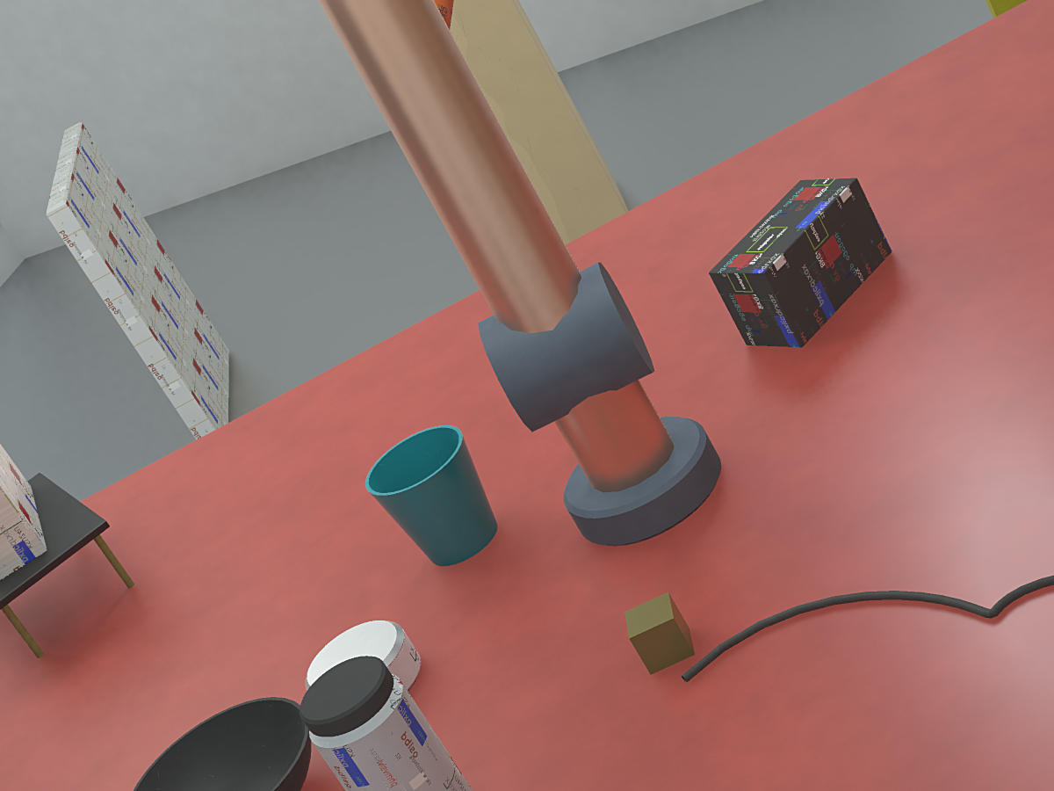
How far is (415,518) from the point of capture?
178.9 cm

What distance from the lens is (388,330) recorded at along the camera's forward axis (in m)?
4.408

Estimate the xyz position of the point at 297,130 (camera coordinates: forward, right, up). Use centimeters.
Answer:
(550.0, -55.7, 64.2)

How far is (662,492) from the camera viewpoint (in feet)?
5.538

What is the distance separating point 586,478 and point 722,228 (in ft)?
1.411

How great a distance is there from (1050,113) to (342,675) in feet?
2.825

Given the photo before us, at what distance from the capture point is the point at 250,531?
2.052 meters

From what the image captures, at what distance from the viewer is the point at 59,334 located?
5353 mm

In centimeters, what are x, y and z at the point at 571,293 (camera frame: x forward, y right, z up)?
(165.3, 3.2, 7.4)

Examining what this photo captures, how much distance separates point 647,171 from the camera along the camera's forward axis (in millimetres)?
4441

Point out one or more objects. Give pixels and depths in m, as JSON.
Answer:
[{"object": "cube", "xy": [659, 633], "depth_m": 1.542}]

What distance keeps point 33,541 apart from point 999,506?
3.003ft

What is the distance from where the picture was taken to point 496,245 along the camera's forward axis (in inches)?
64.11

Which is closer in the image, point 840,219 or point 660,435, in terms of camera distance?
point 660,435

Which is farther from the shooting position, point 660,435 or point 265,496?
point 265,496

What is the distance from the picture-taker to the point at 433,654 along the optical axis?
67.68 inches

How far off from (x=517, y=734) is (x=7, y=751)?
56.2 centimetres

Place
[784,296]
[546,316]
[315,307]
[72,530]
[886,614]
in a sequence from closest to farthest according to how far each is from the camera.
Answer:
[886,614] → [546,316] → [784,296] → [72,530] → [315,307]
